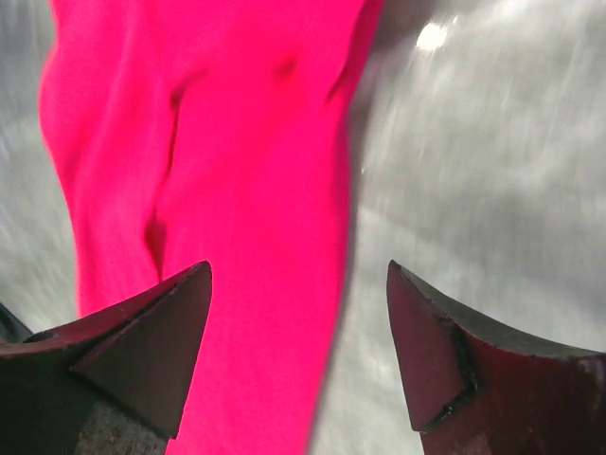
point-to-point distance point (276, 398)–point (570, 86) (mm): 250
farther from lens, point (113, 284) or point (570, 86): point (113, 284)
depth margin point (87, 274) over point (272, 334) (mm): 103
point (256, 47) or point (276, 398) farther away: point (276, 398)
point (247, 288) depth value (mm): 247
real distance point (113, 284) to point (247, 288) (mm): 166
